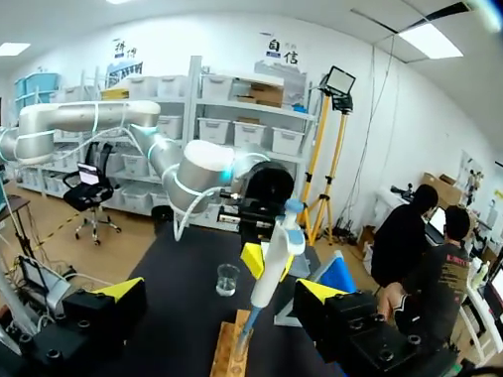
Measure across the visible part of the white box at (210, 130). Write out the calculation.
Physical size ≈ 24.7 cm
Opposite edges: (199, 129), (226, 132)
Apparent size = √((226 − 199)² + (132 − 129)²) = 27 px
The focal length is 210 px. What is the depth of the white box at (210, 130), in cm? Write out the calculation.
Distance = focal length × physical size / apparent size = 210 × 24.7 / 27 = 192.1 cm
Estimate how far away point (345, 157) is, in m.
2.188
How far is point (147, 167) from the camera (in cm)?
208.4
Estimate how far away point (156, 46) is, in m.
1.941
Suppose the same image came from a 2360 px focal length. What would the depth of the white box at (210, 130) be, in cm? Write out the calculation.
Distance = focal length × physical size / apparent size = 2360 × 24.7 / 27 = 2159.0 cm
